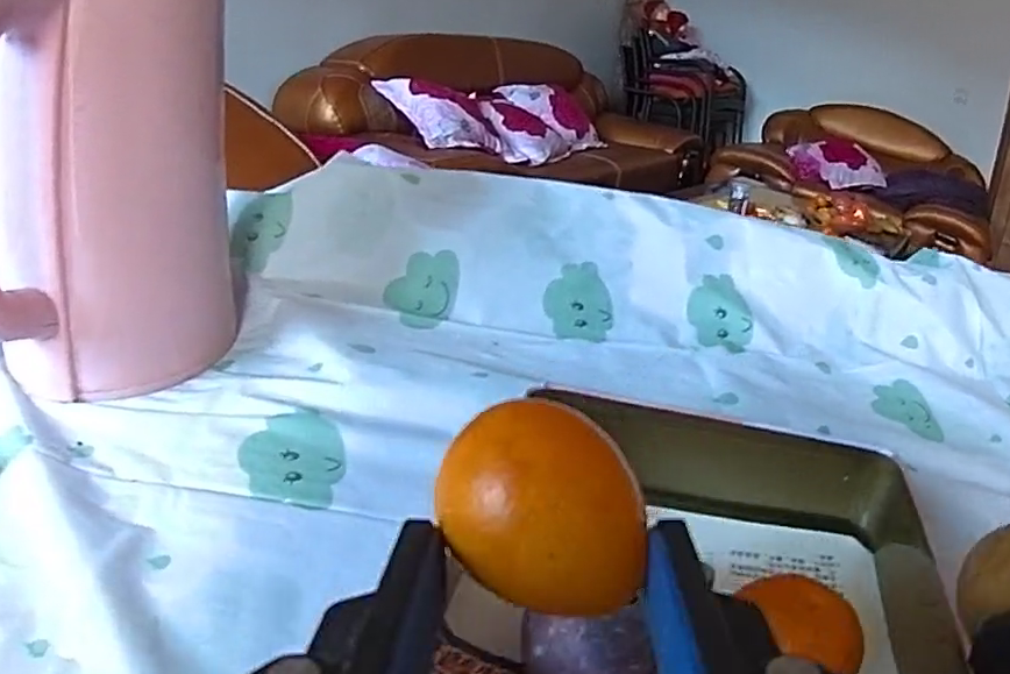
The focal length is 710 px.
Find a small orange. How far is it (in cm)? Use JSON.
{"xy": [535, 491], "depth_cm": 10.9}
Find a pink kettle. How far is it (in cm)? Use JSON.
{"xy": [76, 186], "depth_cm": 25.4}
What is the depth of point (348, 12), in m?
2.642
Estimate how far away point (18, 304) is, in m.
0.242
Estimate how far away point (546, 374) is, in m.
0.376
